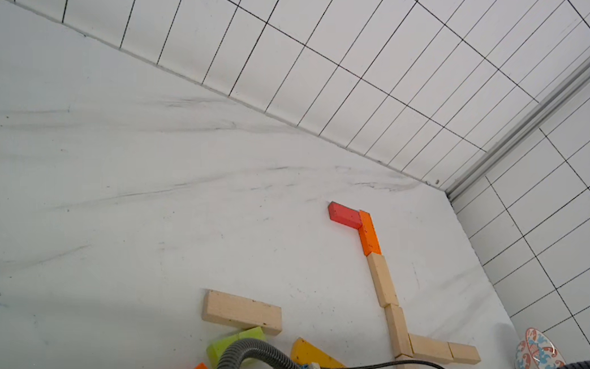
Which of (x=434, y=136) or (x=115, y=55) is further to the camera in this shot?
(x=434, y=136)

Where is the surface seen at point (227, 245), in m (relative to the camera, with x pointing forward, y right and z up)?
(0.476, -0.081, -0.073)

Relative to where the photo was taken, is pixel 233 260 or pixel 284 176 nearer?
pixel 233 260

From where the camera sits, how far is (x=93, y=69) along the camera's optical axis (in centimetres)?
54.4

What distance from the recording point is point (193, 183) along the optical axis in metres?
0.51

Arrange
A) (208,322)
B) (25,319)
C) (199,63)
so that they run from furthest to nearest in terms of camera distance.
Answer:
(199,63) → (208,322) → (25,319)

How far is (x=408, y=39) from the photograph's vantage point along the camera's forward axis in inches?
28.00

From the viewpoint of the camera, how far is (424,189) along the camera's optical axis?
0.94m

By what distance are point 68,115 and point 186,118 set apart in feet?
0.53

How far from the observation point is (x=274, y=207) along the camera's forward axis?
573mm

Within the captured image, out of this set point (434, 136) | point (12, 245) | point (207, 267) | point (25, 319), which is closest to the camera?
point (25, 319)

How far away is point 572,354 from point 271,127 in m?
0.72

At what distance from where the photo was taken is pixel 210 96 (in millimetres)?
659

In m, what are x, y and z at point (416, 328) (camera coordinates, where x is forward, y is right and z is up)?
(0.581, 0.194, -0.215)

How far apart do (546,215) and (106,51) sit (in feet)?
2.94

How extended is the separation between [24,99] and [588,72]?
1020 mm

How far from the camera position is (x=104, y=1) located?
589 mm

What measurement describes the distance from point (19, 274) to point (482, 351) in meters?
0.68

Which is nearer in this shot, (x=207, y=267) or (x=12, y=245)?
(x=12, y=245)

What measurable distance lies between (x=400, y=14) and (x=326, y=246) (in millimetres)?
404

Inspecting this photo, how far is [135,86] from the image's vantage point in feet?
1.87

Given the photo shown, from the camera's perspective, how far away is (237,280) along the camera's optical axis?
45.1 cm

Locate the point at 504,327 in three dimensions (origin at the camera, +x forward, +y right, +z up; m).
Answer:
(0.733, 0.426, -0.273)
